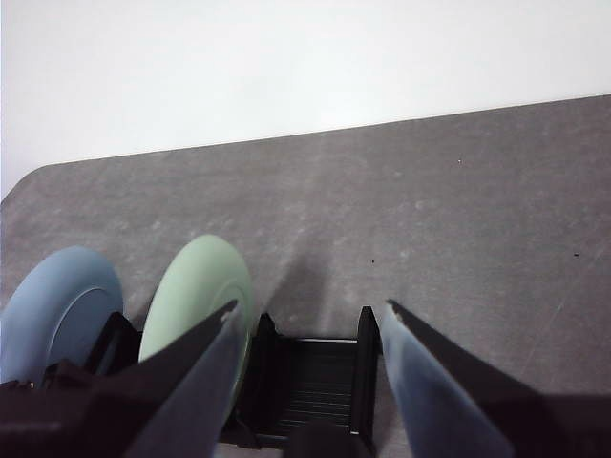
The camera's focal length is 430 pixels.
Q1. distance the spot at column 56, row 370 and the spot at column 447, row 247
I need it in inches. Roughly is fine. Spell it out.
A1. seventeen inches

Q2. Can you tell how far the spot at column 80, row 263 is from the camera? I need it in inches. Roughly is fine. Spell it out.
A2. seventeen inches

Q3. Estimate the camera's range to the spot at column 56, row 370. I need it in inches. Roughly is fine. Spell it out.
A3. sixteen inches

Q4. Next, the distance between the spot at column 80, row 263 and the spot at column 234, row 93. I need it in inches. Roughly is fine. Spell it out.
A4. sixteen inches

Q5. The spot at column 245, row 67 and the spot at column 447, row 247: which one is nearer to the camera?
A5. the spot at column 447, row 247

Q6. Estimate the true distance between the spot at column 354, row 77 and the spot at column 245, row 67. I need it in inches. Roughly is fine. Spell it out.
A6. seven inches

